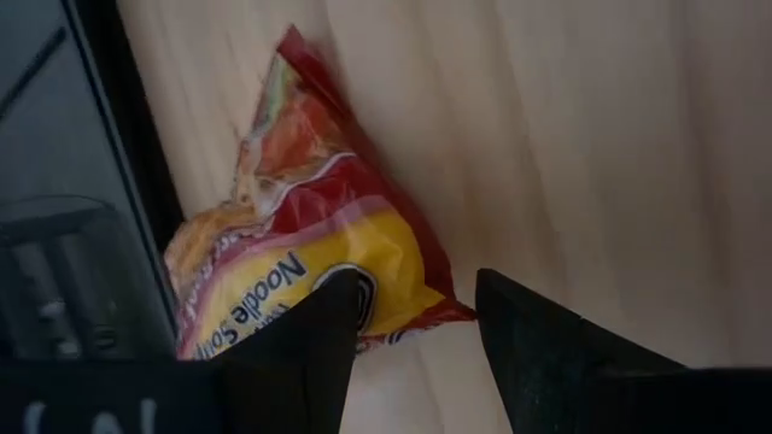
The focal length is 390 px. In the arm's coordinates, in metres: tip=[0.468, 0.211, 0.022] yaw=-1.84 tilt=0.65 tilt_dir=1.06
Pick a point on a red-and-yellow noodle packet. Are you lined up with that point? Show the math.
Red-and-yellow noodle packet: at (308, 241)
Going straight down, the gripper lands at: (435, 282)
Gap right in the picture ≈ -0.038 m
Gap up in the picture ≈ 0.010 m
Picture right, in the arm's axes = (cos(yaw), sin(yaw)) = (cos(-1.84), sin(-1.84)) = (-0.266, -0.964)
Picture up, in the arm's axes = (-sin(yaw), cos(yaw)) = (0.964, -0.266)
Move = gap right × picture right + gap up × picture up = -0.038 × (-0.266, -0.964) + 0.010 × (0.964, -0.266) = (0.020, 0.034) m
New position = tip + move = (0.468, 0.211) + (0.020, 0.034) = (0.488, 0.245) m
Length of the move = √(0.020² + 0.034²) = 0.039 m
Lined up (within 0.02 m)? 0.039 ≥ 0.02, so no
